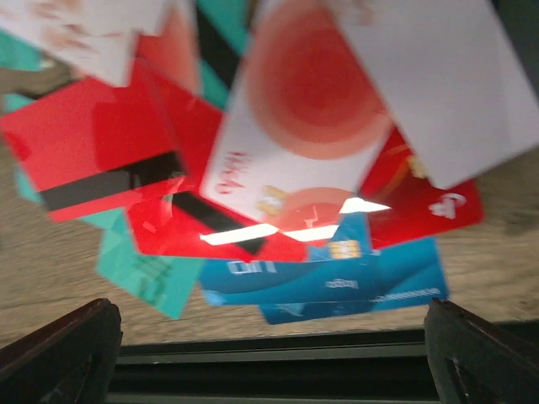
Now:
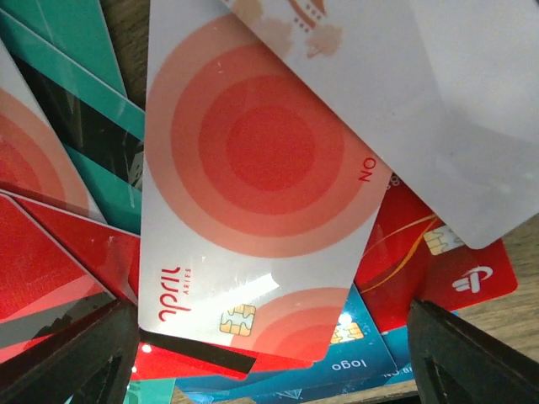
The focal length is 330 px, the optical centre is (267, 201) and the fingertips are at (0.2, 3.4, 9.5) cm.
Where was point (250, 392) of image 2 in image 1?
[258, 299]
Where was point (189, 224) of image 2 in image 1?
[260, 122]
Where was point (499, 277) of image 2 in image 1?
[470, 207]
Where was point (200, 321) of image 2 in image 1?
[244, 198]
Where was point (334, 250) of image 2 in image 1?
[349, 160]
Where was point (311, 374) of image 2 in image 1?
[310, 288]
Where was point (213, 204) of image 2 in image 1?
[279, 110]
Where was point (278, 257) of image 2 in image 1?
[311, 157]
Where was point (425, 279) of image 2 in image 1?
[408, 198]
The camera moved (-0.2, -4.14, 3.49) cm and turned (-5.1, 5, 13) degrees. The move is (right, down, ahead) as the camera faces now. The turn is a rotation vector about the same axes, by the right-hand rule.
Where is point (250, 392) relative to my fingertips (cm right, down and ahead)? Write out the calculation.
In image 1: (258, 299)
Lens distortion: small
Corrected for the turn = (258, 299) rotated by (5.1, -5, -13) degrees = (248, 271)
Disparity in y = 271 − 392 = -121 px
Pixels from centre = 271 − 201 = 70 px
Depth = (focal length × move down − pixels from centre × move ahead) / disparity = (330 × (-4.14) − 70 × 3.49) / (-121) = (-1366.2 − 244.3) / (-121) = -1610.5 / (-121) = 13.3 cm
Right of the camera = (x − centre x) × depth / focal length = (250 − 267) × 13.3 / 330 = -0.7 cm
Down from the camera = (y − centre y) × depth / focal length = (392 − 201) × 13.3 / 330 = 7.7 cm
From the fingertips = (right, down, depth) − fingertips = (-0.7, 7.7, 13.3) − (0.2, 3.4, 9.5) = (-0.9, 4.3, 3.8) cm
Would the fingertips close on that exact spot? no
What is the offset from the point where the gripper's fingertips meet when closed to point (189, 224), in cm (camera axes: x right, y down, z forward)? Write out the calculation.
In image 1: (260, 122)
Lens distortion: small
Corrected for the turn = (260, 122) rotated by (5.1, -5, -13) degrees = (209, 97)
Disparity in y = 97 − 224 = -127 px
Pixels from centre = 97 − 201 = -104 px
Depth = (focal length × move down − pixels from centre × move ahead) / disparity = (330 × (-4.14) − (-104) × 3.49) / (-127) = (-1366.2 − (-362.96)) / (-127) = -1003.24 / (-127) = 7.9 cm
Right of the camera = (x − centre x) × depth / focal length = (189 − 267) × 7.9 / 330 = -1.9 cm
Down from the camera = (y − centre y) × depth / focal length = (224 − 201) × 7.9 / 330 = 0.6 cm
From the fingertips = (right, down, depth) − fingertips = (-1.9, 0.6, 7.9) − (0.2, 3.4, 9.5) = (-2.1, -2.8, -1.6) cm
Would the fingertips close on that exact spot? no
